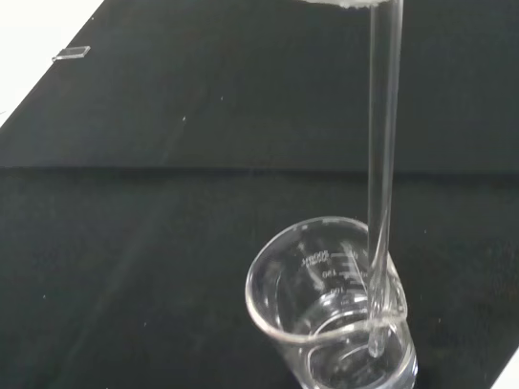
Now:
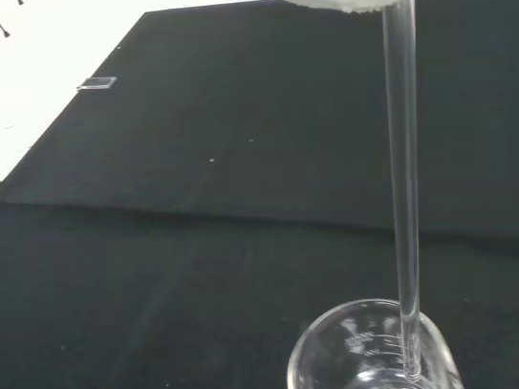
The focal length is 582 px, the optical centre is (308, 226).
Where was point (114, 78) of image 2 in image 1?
[88, 48]
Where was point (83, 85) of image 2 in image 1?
[58, 55]
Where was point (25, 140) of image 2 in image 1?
[4, 109]
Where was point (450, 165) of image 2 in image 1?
[413, 112]
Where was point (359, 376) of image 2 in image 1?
[321, 299]
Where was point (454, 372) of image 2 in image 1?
[395, 275]
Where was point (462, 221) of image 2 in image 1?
[423, 162]
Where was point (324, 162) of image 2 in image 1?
[293, 116]
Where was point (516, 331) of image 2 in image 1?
[471, 257]
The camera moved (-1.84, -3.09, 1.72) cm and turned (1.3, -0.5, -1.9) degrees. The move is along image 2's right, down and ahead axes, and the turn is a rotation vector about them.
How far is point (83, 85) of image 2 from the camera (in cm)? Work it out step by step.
In image 1: (58, 55)
Lens distortion: small
With the camera's turn undone = (58, 55) rotated by (-1.3, 0.5, 1.9) degrees = (71, 62)
Shift in y = 62 − 85 = -23 px
Pixels from centre = 62 − 226 = -164 px
Depth = (focal length × move down − pixels from centre × move ahead) ÷ shift = (582 × (-3.09) − (-164) × 1.72) ÷ (-23) = (-1798.38 − (-282.08)) ÷ (-23) = -1516.3 ÷ (-23) = 65.9 cm
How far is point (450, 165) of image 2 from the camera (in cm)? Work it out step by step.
In image 1: (413, 112)
Lens distortion: small
With the camera's turn undone = (413, 112) rotated by (-1.3, 0.5, 1.9) degrees = (421, 129)
Shift in y = 129 − 165 = -36 px
Pixels from centre = 129 − 226 = -97 px
Depth = (focal length × move down − pixels from centre × move ahead) ÷ shift = (582 × (-3.09) − (-97) × 1.72) ÷ (-36) = (-1798.38 − (-166.84)) ÷ (-36) = -1631.54 ÷ (-36) = 45.3 cm
